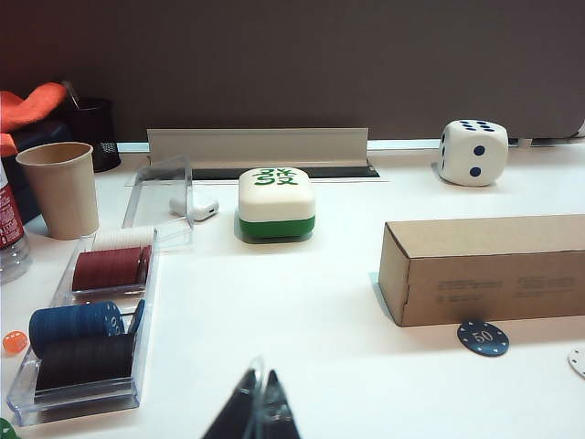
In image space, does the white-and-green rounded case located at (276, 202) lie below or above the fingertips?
Above
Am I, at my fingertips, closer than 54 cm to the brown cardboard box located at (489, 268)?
Yes
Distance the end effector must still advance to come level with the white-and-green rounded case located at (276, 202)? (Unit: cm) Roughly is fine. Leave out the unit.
33
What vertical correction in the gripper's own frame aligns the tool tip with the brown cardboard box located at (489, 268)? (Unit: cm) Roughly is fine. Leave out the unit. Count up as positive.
-11
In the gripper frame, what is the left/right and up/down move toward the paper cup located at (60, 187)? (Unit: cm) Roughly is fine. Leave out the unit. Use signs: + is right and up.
-25, -10
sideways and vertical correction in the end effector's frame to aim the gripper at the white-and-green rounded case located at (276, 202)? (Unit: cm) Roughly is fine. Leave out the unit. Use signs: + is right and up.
-2, -12
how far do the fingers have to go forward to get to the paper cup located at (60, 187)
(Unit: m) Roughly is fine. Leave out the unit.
0.33
